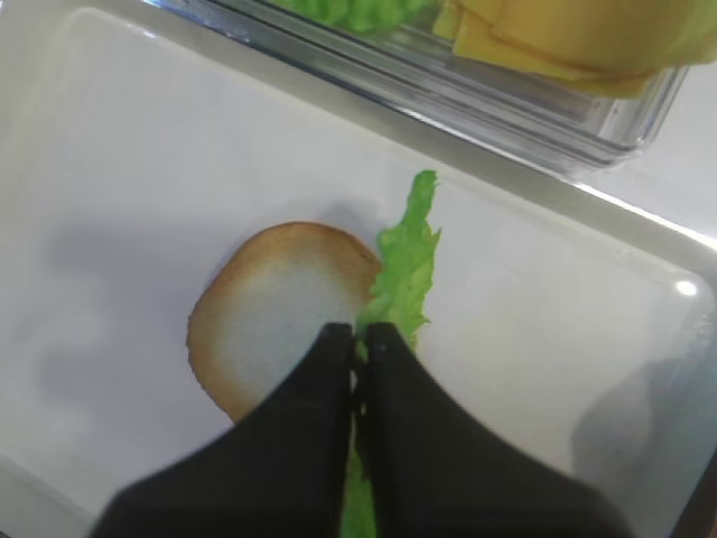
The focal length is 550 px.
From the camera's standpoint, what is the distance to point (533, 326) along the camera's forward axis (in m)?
0.24

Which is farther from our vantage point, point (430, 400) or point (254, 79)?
point (254, 79)

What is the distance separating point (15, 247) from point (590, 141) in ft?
0.90

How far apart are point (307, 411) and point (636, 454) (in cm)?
20.0

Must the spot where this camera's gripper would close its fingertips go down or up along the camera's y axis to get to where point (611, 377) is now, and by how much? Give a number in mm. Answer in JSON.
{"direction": "down", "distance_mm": 27}

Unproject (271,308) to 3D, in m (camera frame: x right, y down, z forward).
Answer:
(-0.039, 0.025, 0.239)

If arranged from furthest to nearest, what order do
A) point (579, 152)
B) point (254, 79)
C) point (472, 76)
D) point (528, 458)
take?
1. point (254, 79)
2. point (472, 76)
3. point (579, 152)
4. point (528, 458)

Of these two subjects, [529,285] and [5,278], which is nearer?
[529,285]

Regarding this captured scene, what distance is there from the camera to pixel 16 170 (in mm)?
283

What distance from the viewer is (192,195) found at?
0.870ft

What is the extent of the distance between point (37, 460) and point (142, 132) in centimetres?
17.2

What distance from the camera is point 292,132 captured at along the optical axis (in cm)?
25.7

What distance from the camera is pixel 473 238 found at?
241mm

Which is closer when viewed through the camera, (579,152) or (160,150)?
(579,152)

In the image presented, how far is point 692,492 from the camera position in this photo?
202mm

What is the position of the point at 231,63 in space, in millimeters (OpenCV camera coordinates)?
(-62, -90, 262)

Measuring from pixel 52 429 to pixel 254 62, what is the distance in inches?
8.13

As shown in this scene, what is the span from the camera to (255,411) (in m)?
0.08

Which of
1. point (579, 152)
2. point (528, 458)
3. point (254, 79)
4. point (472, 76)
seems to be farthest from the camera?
point (254, 79)

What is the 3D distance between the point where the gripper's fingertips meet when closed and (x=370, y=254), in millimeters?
117

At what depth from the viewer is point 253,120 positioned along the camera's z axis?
0.26 metres

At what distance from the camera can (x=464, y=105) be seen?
8.60 inches

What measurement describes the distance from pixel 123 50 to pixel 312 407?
0.26 meters

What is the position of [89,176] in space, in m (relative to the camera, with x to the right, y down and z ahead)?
(-0.136, -0.038, 0.275)

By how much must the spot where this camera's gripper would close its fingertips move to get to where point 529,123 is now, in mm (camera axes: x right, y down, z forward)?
(63, -73, 83)

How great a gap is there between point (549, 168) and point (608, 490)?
5.33 inches

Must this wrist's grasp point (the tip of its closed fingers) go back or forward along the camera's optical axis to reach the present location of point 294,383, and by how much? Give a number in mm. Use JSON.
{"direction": "back", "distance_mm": 34}
